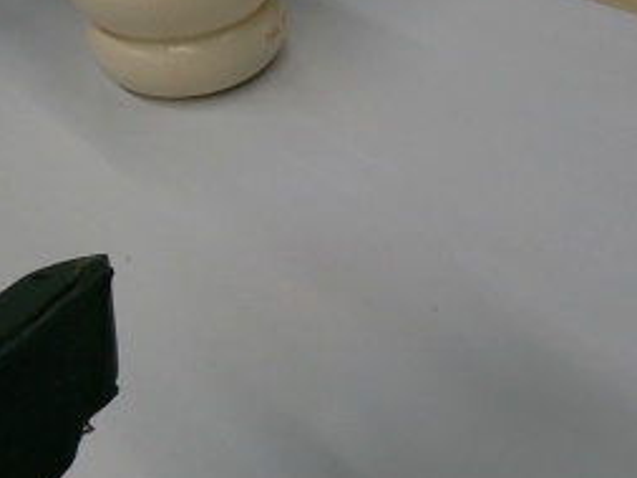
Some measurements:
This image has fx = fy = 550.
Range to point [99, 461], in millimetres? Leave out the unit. 167
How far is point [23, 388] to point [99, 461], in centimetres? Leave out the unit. 11.8
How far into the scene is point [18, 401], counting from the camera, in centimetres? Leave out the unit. 6.4
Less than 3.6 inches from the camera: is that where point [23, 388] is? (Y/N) Y
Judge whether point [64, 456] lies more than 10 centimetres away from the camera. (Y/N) N
